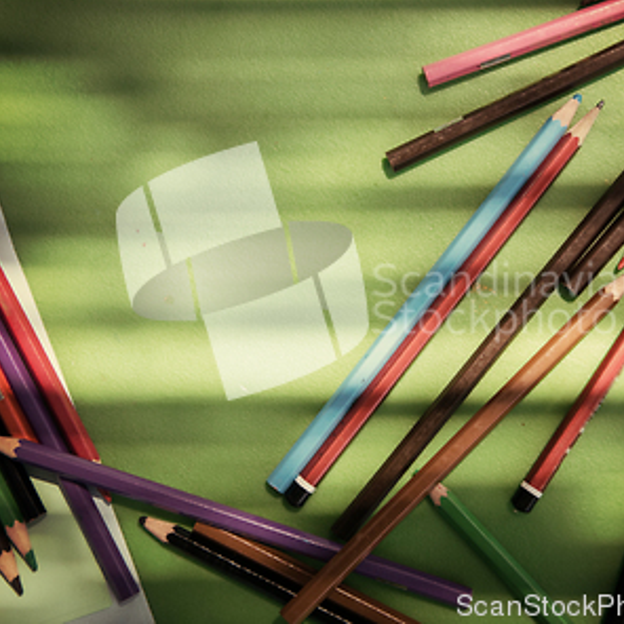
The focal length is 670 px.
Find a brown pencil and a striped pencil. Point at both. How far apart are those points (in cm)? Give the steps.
Brown pencil: at (606, 62), depth ≈ 22.8 cm
Striped pencil: at (441, 306), depth ≈ 22.7 cm
Offset across the image ≈ 10.0 cm
Depth offset = 22.8 - 22.7 = 0.1 cm
Total distance = √(offset across the image² + depth offset²) = √(10.0² + 0.1²) = 10.0 cm
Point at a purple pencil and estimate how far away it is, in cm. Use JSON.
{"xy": [213, 513], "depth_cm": 22.8}
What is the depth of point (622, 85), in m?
0.234
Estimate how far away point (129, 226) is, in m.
0.237
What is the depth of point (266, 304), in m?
0.237
